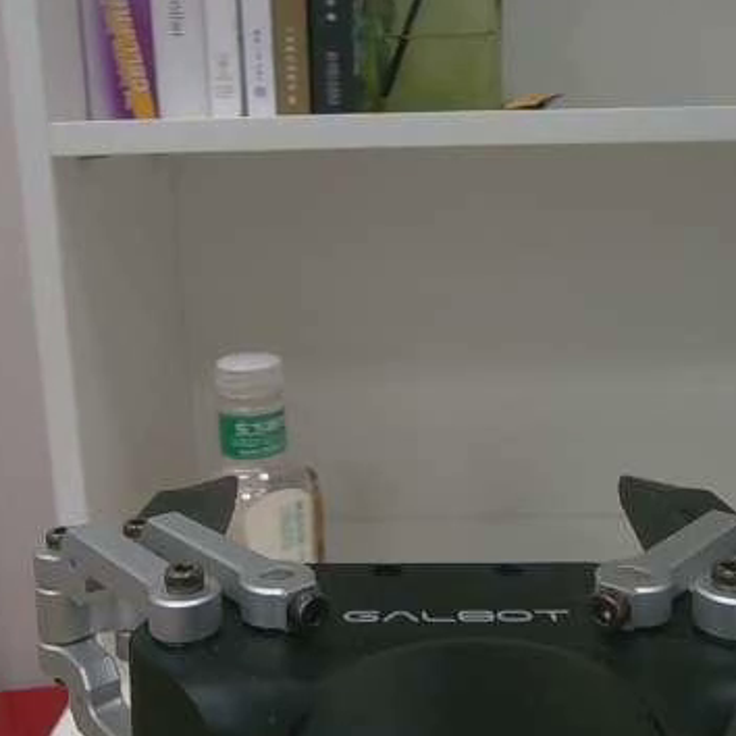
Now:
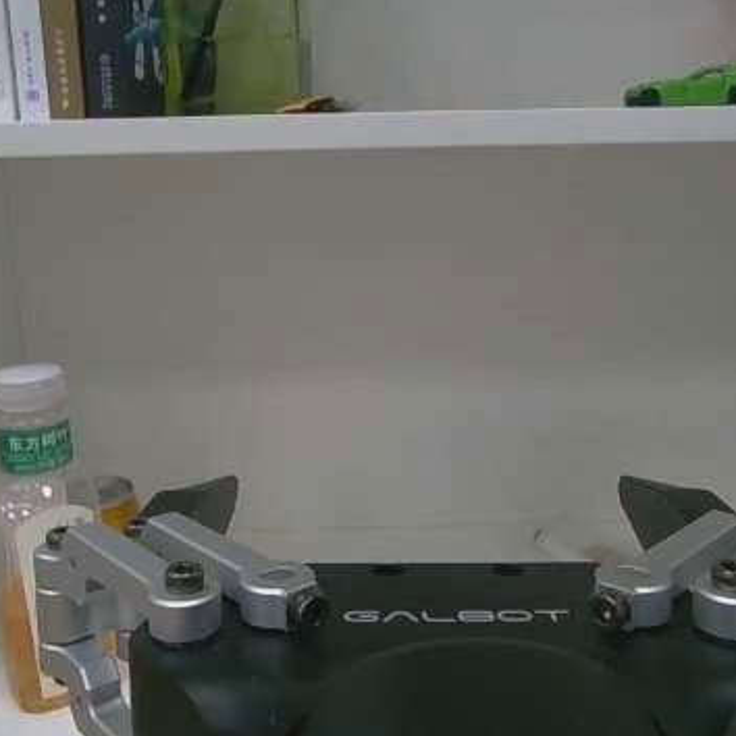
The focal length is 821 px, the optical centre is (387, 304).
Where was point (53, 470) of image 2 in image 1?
[271, 456]
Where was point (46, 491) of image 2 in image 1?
[264, 477]
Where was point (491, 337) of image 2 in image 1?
[645, 331]
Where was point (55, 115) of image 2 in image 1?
[281, 111]
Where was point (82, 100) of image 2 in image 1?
[308, 97]
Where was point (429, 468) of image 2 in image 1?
[579, 459]
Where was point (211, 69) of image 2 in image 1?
[408, 67]
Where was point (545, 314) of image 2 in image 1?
[699, 308]
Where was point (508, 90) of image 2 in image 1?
[670, 87]
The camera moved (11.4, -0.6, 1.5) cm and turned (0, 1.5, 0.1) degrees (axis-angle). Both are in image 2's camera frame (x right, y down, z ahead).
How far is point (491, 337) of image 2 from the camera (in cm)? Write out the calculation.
In image 1: (645, 331)
Lens distortion: small
Corrected for the turn = (645, 331) rotated by (0, -1.5, -0.1) degrees = (622, 330)
Disparity in x = 622 - 491 = 131 px
Pixels from centre = 622 - 387 = 235 px
Depth = (focal length · move right - pixels from centre · move ahead) / disparity = (821 · 11.4 - 235 · 1.5) / 131 = (9359.4 - 352.5) / 131 = 9006.9 / 131 = 68.8 cm
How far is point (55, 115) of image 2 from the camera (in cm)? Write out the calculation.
In image 1: (281, 111)
Lens distortion: small
Corrected for the turn = (281, 111) rotated by (0, -1.5, -0.1) degrees = (259, 110)
Disparity in x = 259 - 55 = 204 px
Pixels from centre = 259 - 387 = -128 px
Depth = (focal length · move right - pixels from centre · move ahead) / disparity = (821 · 11.4 - (-128) · 1.5) / 204 = (9359.4 - (-192)) / 204 = 9551.4 / 204 = 46.8 cm
